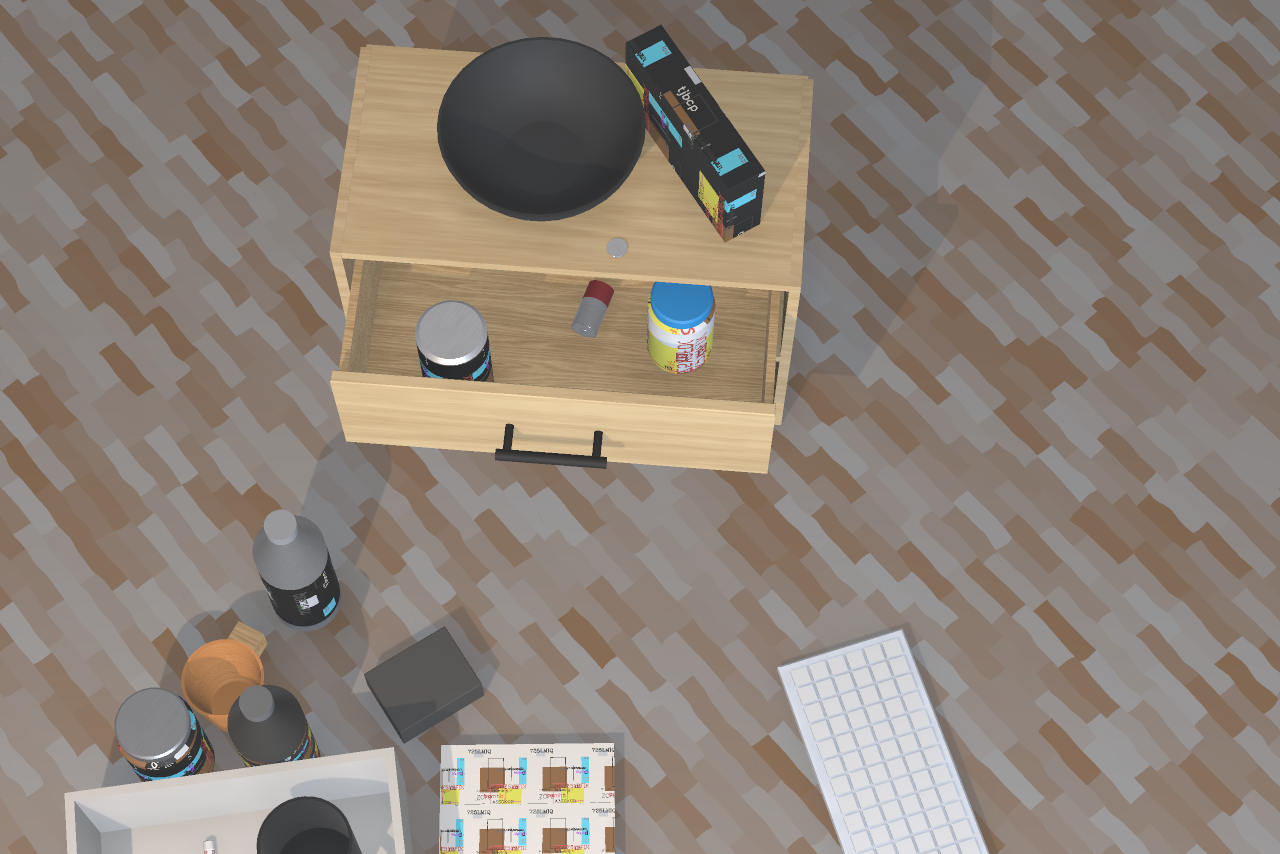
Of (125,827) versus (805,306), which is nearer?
(125,827)

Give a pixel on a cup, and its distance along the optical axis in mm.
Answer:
(220,678), 2293 mm

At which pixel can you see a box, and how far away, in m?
(424, 684), 2.272 m

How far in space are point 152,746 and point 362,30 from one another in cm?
87.9

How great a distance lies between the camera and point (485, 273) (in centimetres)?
231.3

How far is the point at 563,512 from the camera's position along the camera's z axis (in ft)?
7.828

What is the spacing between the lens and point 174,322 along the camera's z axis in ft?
8.106

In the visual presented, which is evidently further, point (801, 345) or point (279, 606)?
point (801, 345)

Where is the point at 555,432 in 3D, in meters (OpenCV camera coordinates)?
(-0.078, 0.005, 2.181)

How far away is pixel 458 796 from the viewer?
2247 mm

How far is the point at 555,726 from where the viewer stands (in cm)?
229.6

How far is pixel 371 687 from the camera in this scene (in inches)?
89.73

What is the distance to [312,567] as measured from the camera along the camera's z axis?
2.207 metres

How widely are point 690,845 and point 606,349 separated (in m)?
0.481

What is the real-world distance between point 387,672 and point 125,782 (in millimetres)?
272

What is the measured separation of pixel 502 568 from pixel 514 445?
19.2 cm

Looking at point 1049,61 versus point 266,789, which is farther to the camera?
point 1049,61

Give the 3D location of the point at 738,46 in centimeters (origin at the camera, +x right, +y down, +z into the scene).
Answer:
(10.9, -42.0, 261.1)

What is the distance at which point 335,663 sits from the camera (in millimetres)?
2321
